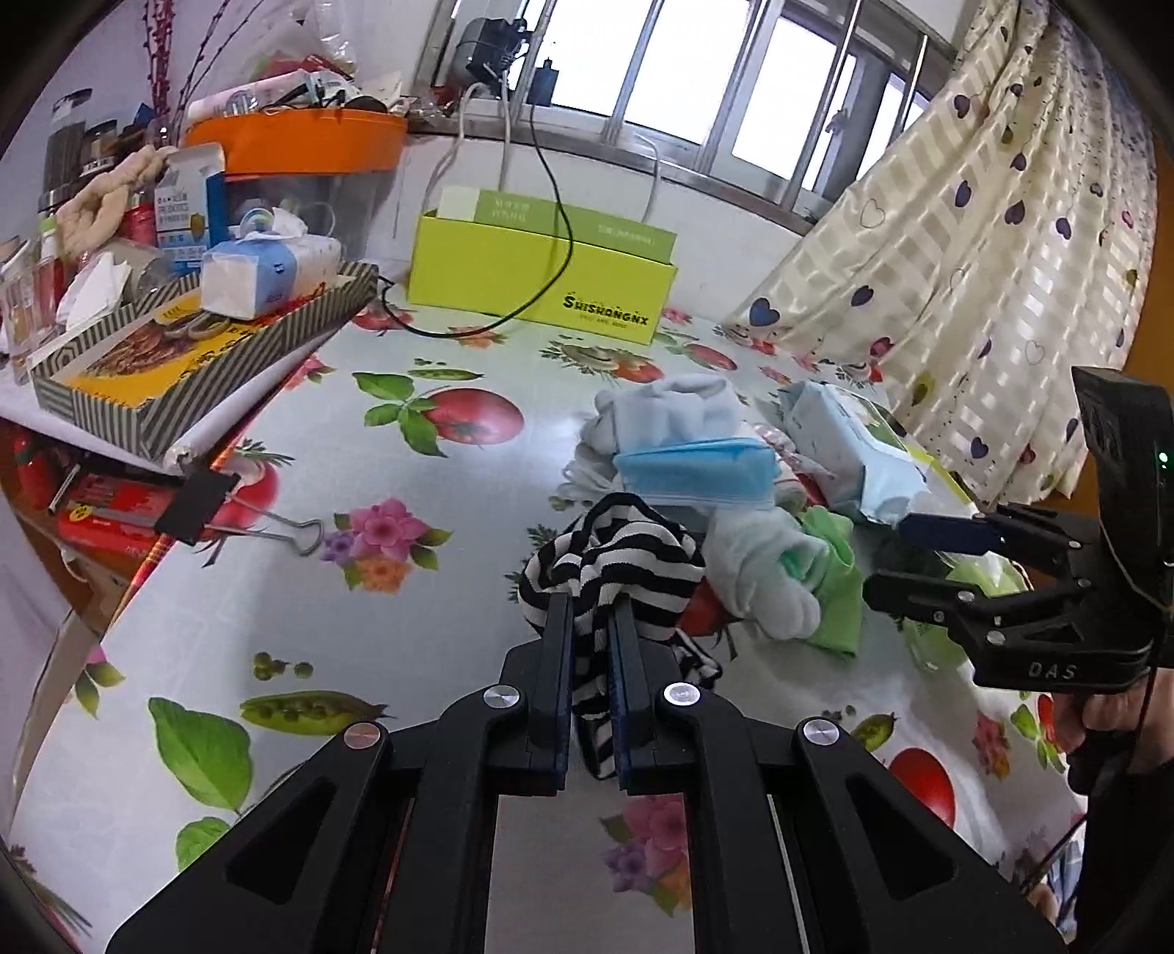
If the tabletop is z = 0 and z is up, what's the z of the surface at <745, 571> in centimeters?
3.0 cm.

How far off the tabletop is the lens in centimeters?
15.9 cm.

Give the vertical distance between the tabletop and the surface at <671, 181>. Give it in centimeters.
19.5 cm.

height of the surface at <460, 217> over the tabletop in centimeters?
9.7 cm.

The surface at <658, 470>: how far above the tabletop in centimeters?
3.2 cm.

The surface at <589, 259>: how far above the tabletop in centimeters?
7.9 cm.

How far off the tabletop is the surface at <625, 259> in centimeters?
8.9 cm.

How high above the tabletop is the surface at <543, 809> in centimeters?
0.0 cm.

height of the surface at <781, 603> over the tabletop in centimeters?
2.9 cm.

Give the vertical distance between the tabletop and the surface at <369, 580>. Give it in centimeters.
0.0 cm.

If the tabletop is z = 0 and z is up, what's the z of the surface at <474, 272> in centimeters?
4.2 cm.

